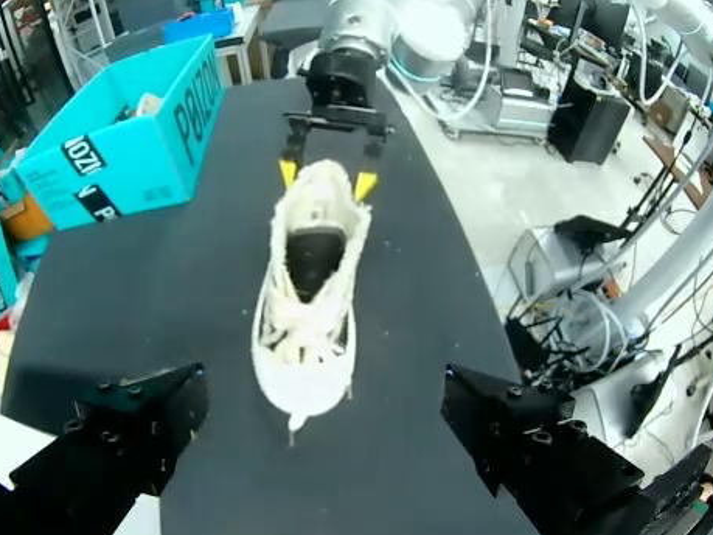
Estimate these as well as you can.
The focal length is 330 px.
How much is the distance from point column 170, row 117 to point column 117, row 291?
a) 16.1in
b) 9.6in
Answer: b
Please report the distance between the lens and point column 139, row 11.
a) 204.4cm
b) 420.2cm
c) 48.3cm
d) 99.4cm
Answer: d
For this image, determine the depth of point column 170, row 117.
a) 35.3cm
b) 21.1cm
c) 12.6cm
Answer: a
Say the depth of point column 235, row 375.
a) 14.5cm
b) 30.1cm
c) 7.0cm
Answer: b
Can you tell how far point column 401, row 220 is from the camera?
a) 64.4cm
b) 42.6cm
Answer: b
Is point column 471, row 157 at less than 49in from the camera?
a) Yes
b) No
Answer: b
